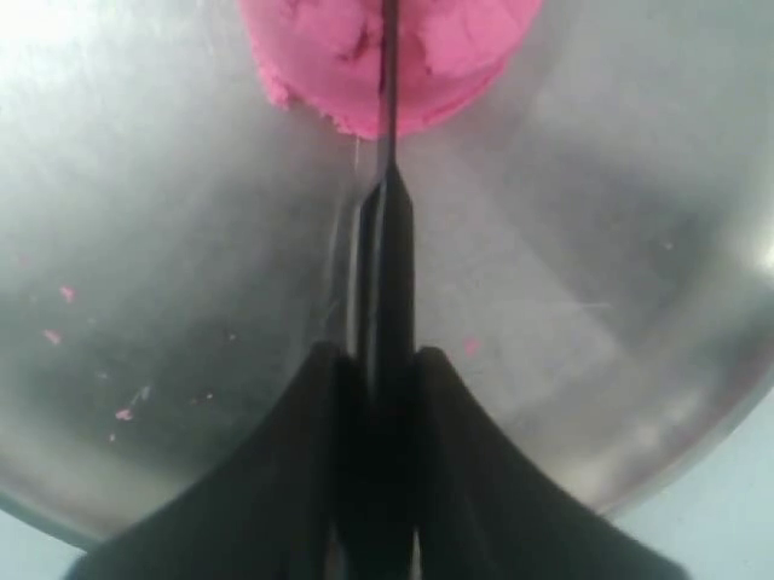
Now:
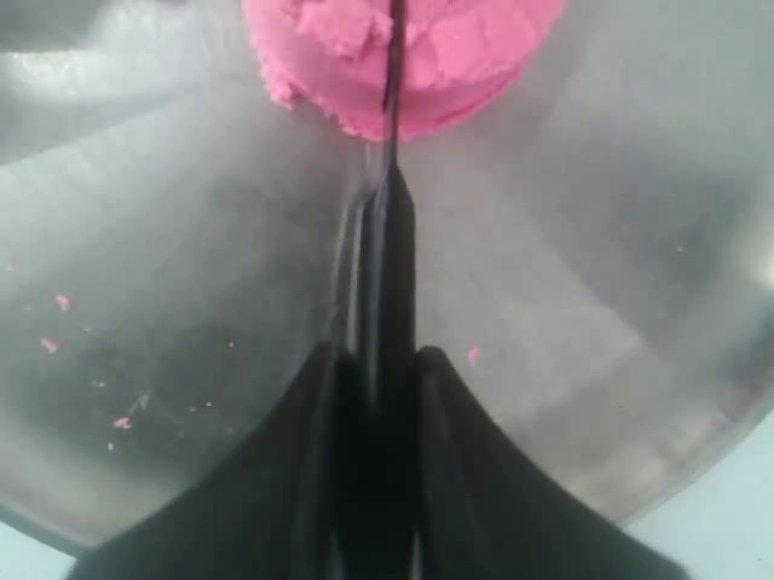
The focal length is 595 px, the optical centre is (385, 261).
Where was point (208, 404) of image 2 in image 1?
[209, 396]
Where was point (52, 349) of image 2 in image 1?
[56, 341]
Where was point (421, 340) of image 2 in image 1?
[420, 340]
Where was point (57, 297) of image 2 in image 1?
[62, 289]
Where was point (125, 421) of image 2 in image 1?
[126, 412]
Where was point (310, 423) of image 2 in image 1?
on the gripper
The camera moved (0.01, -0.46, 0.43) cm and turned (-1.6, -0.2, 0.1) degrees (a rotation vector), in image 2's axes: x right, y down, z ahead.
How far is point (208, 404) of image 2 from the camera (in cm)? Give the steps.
Same point in image 1: (209, 396)
Lens distortion: small
With the camera's turn undone = (209, 396) rotated by (1.6, 0.2, -0.1) degrees = (213, 379)
Shift in y = 379 - 404 = -25 px
Pixels from centre = 379 - 261 = 118 px
Depth = (focal length · move down - pixels from centre · move ahead) / shift = (595 · (-0.46) - 118 · 0.43) / (-25) = (-273.7 - 50.74) / (-25) = -324.44 / (-25) = 13.0 cm
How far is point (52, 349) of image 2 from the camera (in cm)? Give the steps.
Same point in image 1: (56, 341)
Lens distortion: small
With the camera's turn undone = (56, 341) rotated by (1.6, 0.2, -0.1) degrees = (60, 325)
Shift in y = 325 - 349 = -24 px
Pixels from centre = 325 - 261 = 64 px
Depth = (focal length · move down - pixels from centre · move ahead) / shift = (595 · (-0.46) - 64 · 0.43) / (-24) = (-273.7 - 27.52) / (-24) = -301.22 / (-24) = 12.6 cm
